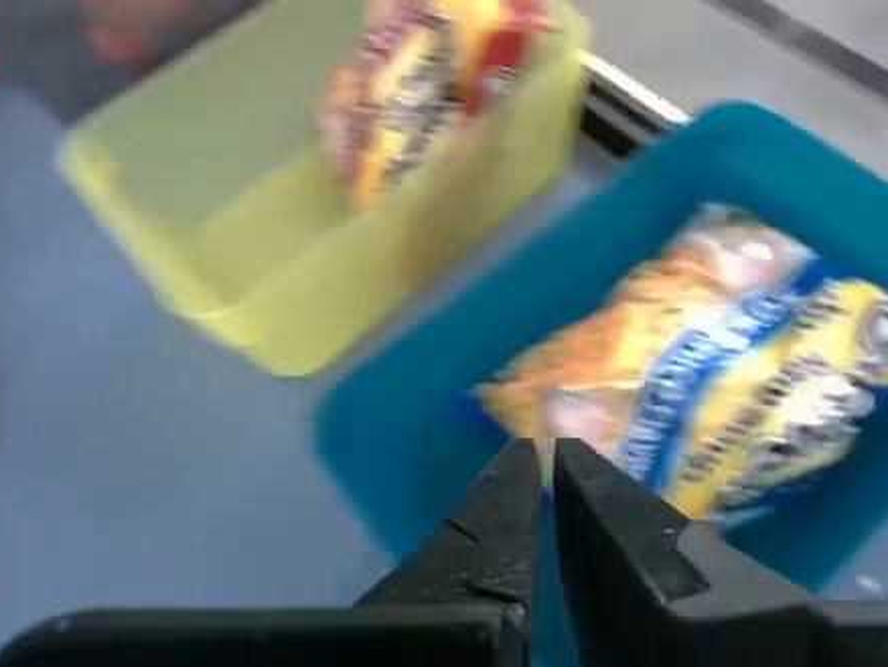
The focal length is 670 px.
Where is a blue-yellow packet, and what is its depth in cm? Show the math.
Position in the image: (722, 378)
Edge pixels: (637, 270), (807, 484)
Span in pixels = √((807 - 637)² + (484 - 270)²) = 273 px
Physical span ≈ 8.7 cm
Depth = focal length · physical span / span in pixels = 670 · 8.7 / 273 = 21.4 cm
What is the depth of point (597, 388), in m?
0.21
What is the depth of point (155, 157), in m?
0.28
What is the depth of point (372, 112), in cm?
26.3
